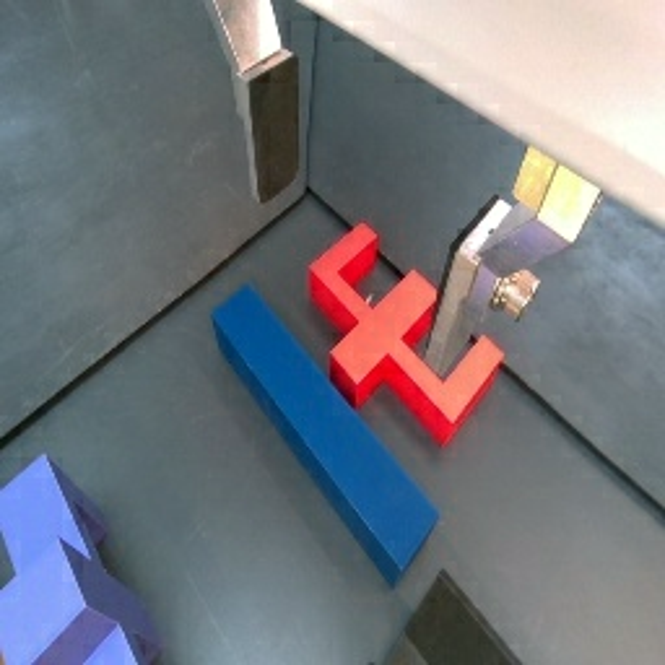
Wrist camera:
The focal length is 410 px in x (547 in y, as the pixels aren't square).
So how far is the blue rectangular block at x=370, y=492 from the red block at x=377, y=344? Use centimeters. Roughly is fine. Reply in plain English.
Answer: Around 9 cm.
